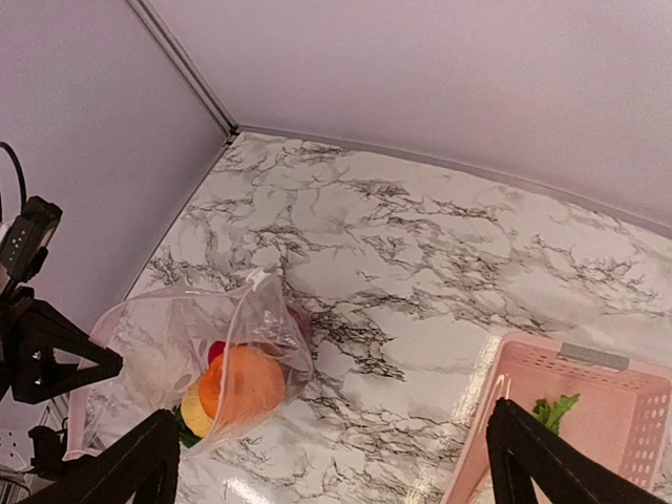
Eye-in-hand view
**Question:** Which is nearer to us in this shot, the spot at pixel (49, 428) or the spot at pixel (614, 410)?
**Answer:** the spot at pixel (614, 410)

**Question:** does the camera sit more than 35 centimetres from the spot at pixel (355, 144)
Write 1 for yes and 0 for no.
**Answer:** 1

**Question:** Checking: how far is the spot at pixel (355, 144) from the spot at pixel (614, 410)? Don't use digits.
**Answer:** fifty-eight centimetres

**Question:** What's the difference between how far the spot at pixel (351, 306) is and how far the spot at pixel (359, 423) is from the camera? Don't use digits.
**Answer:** eight centimetres

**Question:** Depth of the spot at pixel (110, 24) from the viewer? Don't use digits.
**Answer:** fifty-two centimetres

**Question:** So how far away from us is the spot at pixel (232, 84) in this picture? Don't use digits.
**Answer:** sixty-nine centimetres

